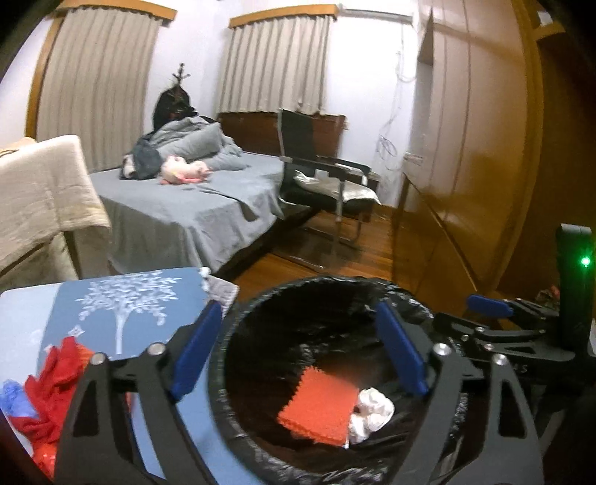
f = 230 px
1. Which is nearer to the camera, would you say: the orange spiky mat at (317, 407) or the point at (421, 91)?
the orange spiky mat at (317, 407)
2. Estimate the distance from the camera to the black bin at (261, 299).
34 cm
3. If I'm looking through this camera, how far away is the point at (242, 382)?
24 cm
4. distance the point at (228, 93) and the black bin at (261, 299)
321 cm
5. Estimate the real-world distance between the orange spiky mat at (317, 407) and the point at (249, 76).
327 cm
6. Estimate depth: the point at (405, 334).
9 cm
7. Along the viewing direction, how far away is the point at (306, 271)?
137 cm
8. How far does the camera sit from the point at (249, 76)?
235 cm
